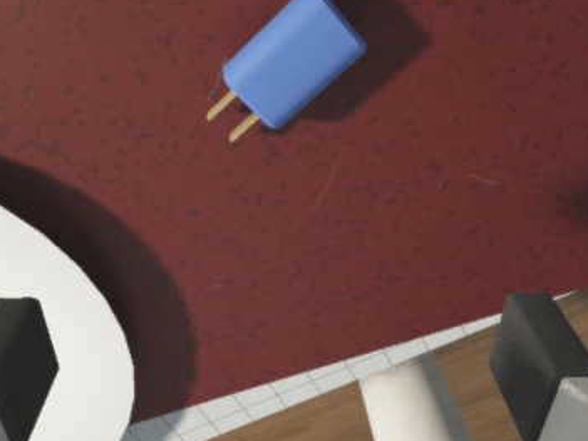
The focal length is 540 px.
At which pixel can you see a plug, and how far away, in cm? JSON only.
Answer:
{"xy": [290, 61], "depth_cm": 19.6}

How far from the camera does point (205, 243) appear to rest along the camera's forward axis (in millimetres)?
257

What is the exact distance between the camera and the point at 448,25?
0.216 m

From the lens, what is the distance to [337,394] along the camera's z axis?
119.9cm

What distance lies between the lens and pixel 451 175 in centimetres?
25.1

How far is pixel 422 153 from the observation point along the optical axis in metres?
0.244

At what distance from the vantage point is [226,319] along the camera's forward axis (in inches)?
11.09

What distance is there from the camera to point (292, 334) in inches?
11.46

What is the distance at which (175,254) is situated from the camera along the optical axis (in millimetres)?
258
